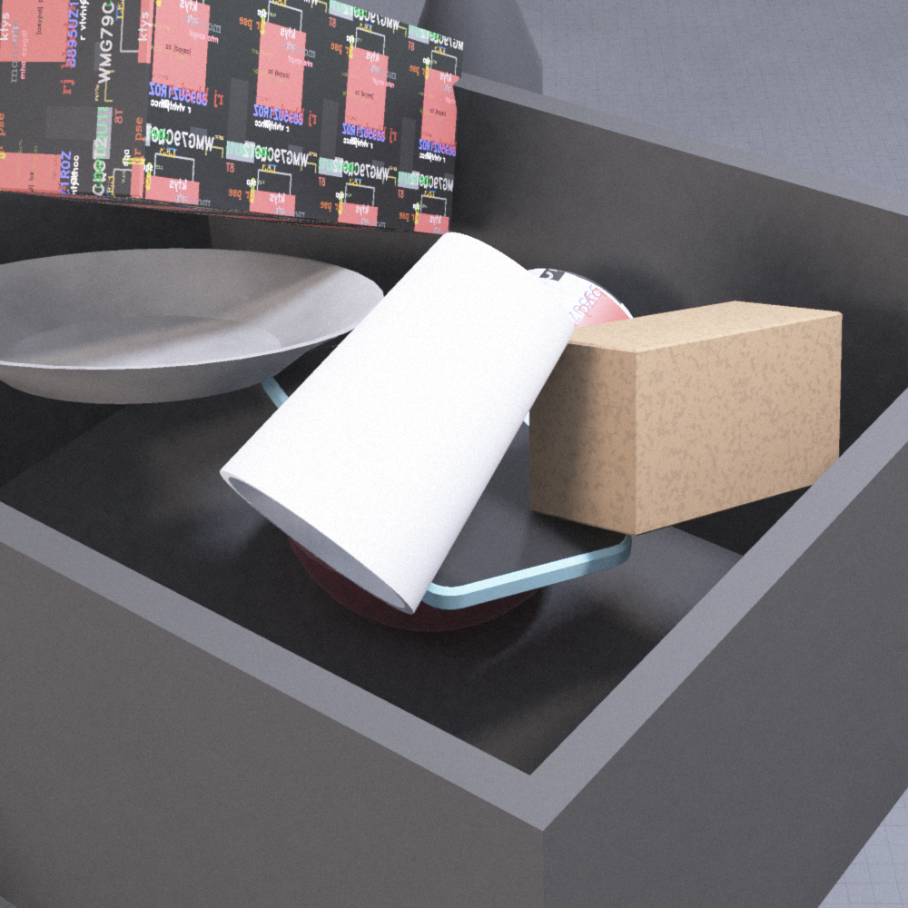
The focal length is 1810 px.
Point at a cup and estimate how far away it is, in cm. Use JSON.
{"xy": [407, 419], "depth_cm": 49.3}
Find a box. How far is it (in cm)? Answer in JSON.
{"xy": [685, 415], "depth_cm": 53.8}
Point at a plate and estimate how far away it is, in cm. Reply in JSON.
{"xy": [168, 320], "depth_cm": 66.7}
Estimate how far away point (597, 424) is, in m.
0.535
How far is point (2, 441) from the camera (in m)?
0.766
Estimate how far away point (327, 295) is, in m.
0.656
